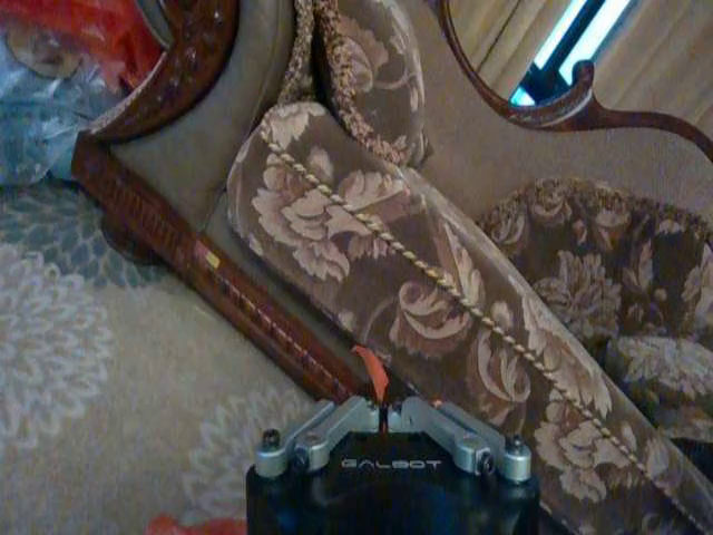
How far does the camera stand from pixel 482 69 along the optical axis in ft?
5.943

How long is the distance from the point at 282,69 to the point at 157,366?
486 millimetres

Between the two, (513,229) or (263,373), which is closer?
(263,373)

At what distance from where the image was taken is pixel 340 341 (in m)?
0.776

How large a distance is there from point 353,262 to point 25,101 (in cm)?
65.8

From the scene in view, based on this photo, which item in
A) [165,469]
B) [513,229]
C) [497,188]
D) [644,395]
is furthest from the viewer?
[497,188]

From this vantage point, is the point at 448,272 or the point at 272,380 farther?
the point at 272,380

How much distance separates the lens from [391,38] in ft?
2.382

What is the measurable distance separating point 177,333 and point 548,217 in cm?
112.6

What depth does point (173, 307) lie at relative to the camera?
0.801 m

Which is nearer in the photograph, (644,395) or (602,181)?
(644,395)

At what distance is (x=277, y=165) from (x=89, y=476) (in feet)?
1.495

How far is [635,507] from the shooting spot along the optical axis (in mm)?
707

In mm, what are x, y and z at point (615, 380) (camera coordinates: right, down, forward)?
(762, 251, 1086)

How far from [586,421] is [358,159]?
56.4cm

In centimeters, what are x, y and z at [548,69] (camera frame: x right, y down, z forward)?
(100.4, -81.0, 194.9)

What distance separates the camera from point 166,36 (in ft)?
2.075

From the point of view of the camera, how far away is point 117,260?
0.782 meters

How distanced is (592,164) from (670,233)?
1.046 ft

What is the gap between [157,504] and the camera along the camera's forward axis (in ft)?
1.849

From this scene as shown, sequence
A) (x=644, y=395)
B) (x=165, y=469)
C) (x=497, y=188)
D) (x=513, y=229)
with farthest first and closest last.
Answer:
1. (x=497, y=188)
2. (x=513, y=229)
3. (x=644, y=395)
4. (x=165, y=469)

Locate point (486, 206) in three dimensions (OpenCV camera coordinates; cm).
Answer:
(45.8, -17.6, 134.4)

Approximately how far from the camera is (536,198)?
1221 mm
